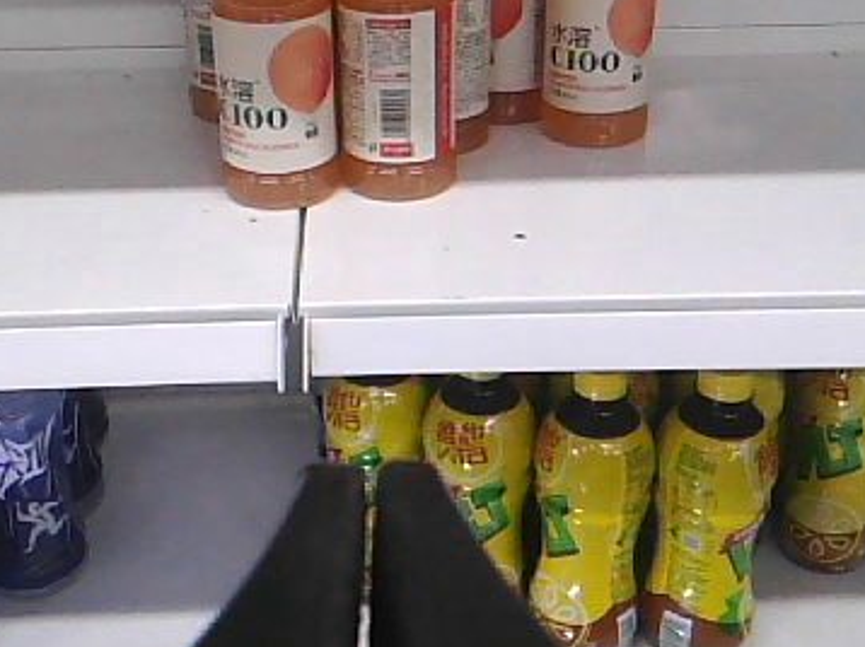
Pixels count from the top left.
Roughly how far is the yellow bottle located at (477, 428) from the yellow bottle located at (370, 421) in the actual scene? Approx. 0.068 m.
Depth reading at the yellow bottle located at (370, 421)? Approx. 0.718 m.
